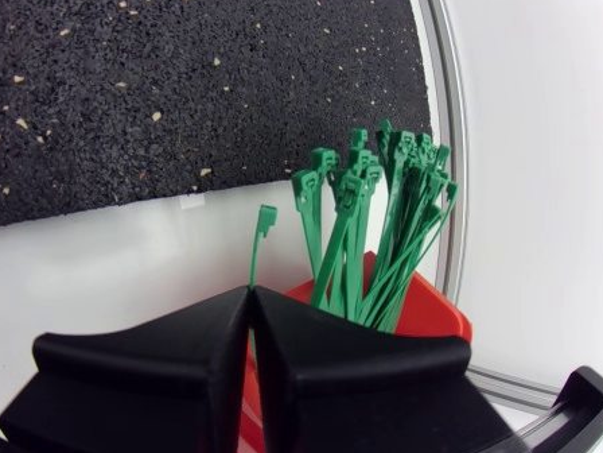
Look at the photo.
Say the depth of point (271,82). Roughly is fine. Around 0.17 metres.
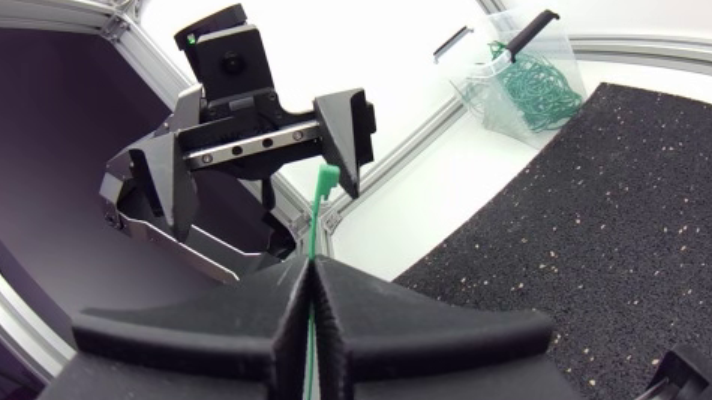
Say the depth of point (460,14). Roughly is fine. Around 0.74 metres.
